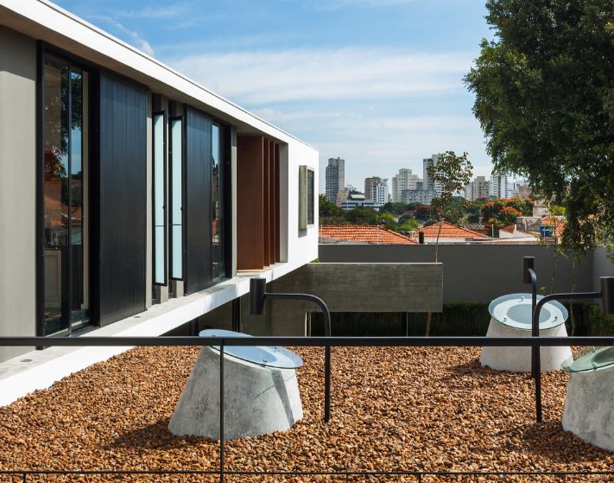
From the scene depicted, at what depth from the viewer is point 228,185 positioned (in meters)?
17.3

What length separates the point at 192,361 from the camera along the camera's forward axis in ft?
35.9

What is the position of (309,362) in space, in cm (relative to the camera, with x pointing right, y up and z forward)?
(3, -152, 1118)

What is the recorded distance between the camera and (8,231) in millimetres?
8206

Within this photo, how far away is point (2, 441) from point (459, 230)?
1587 inches

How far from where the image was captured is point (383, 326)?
23.6 meters

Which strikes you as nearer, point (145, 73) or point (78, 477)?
point (78, 477)

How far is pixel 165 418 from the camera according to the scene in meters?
7.77

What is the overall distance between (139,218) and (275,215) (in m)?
8.69

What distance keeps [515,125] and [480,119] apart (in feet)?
12.6

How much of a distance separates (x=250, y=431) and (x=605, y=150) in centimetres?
1442

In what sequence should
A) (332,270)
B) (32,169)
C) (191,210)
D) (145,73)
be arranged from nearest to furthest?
(32,169), (145,73), (191,210), (332,270)

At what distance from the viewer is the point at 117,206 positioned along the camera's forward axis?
1091cm

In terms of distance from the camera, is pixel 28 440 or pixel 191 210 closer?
pixel 28 440

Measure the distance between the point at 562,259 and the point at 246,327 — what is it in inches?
455

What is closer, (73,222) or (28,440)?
(28,440)

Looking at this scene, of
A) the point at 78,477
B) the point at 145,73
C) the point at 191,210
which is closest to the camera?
the point at 78,477

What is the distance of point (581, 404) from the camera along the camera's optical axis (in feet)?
24.8

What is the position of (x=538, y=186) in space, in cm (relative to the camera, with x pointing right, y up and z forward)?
(531, 126, 2090)

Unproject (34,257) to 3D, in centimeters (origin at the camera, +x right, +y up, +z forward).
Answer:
(-269, -16, 871)

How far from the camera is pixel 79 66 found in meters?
10.1

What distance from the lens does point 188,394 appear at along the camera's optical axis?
24.0 ft

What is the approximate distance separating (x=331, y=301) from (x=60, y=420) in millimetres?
14212
